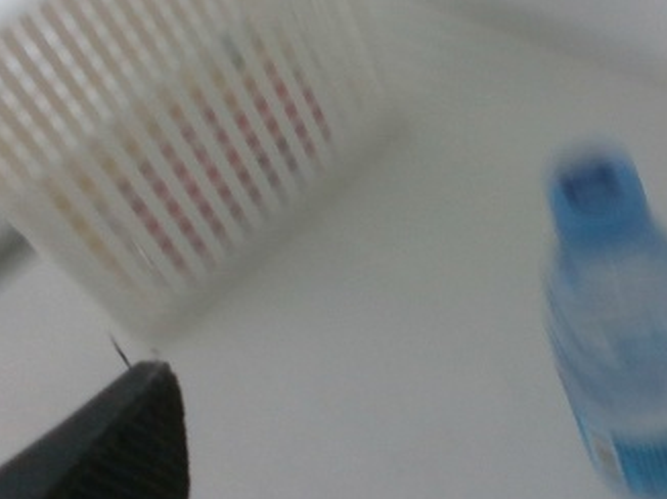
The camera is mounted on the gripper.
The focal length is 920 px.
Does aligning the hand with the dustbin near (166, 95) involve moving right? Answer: no
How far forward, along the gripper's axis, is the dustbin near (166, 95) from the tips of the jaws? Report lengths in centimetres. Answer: 38.1 cm or so.
